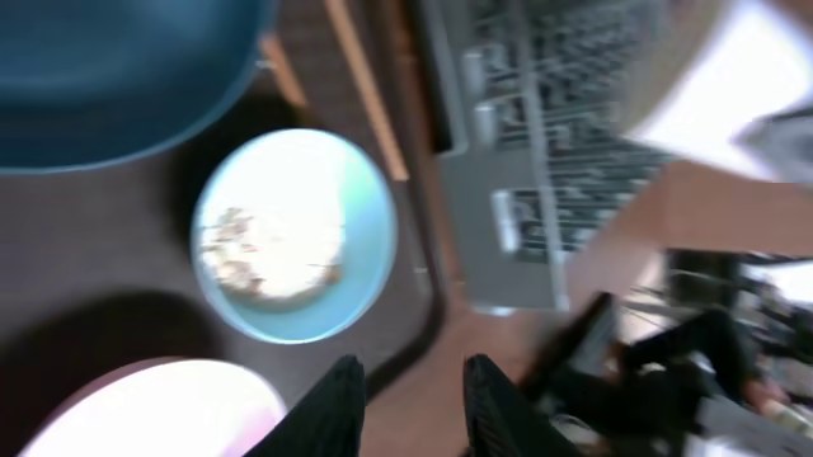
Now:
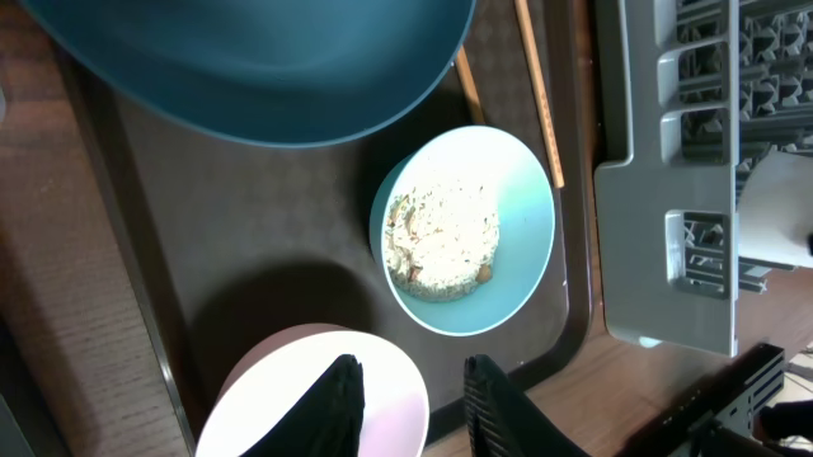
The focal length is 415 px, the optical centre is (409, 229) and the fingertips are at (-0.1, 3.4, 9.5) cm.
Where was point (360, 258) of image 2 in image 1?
[191, 280]
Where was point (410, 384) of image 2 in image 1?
[258, 401]
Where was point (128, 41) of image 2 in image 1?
out of view
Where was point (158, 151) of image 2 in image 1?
out of view
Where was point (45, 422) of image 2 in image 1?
out of view
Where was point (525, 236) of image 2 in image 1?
[364, 233]
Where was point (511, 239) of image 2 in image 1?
[354, 237]
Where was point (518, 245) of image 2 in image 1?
[360, 243]
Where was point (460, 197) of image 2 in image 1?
[295, 202]
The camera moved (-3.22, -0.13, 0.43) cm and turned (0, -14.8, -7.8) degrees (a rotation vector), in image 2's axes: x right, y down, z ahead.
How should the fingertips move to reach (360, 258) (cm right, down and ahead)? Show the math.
Match in image 1: (191, 280)
Lens distortion: small
Without the rotation = (191, 280) rotated by (0, 14.8, 7.8) degrees = (309, 255)
Parallax in x = 309 - 360 = -51 px
Pixels from centre = 309 - 409 = -100 px
Depth = (focal length * move right - pixels from centre * move ahead) / parallax = (415 * (-3.22) - (-100) * 0.43) / (-51) = (-1336.3 - (-43)) / (-51) = -1293.3 / (-51) = 25.4 cm
Right of the camera = (x - centre x) * depth / focal length = (360 - 409) * 25.4 / 415 = -3.0 cm
Down from the camera = (y - centre y) * depth / focal length = (258 - 229) * 25.4 / 415 = 1.8 cm
From the fingertips = (right, down, depth) - fingertips = (-3.0, 1.8, 25.4) - (-0.1, 3.4, 9.5) = (-2.9, -1.6, 15.9) cm
Between the fingers? no
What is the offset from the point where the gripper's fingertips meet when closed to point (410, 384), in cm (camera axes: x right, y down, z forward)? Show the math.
Match in image 1: (258, 401)
Lens distortion: small
Without the rotation = (258, 401) rotated by (0, 14.8, 7.8) degrees = (351, 377)
Parallax in x = 351 - 410 = -59 px
Pixels from centre = 351 - 409 = -58 px
Depth = (focal length * move right - pixels from centre * move ahead) / parallax = (415 * (-3.22) - (-58) * 0.43) / (-59) = (-1336.3 - (-24.94)) / (-59) = -1311.36 / (-59) = 22.2 cm
Right of the camera = (x - centre x) * depth / focal length = (410 - 409) * 22.2 / 415 = 0.1 cm
Down from the camera = (y - centre y) * depth / focal length = (384 - 229) * 22.2 / 415 = 8.3 cm
From the fingertips = (right, down, depth) - fingertips = (0.1, 8.3, 22.2) - (-0.1, 3.4, 9.5) = (0.2, 4.9, 12.7) cm
Between the fingers? no
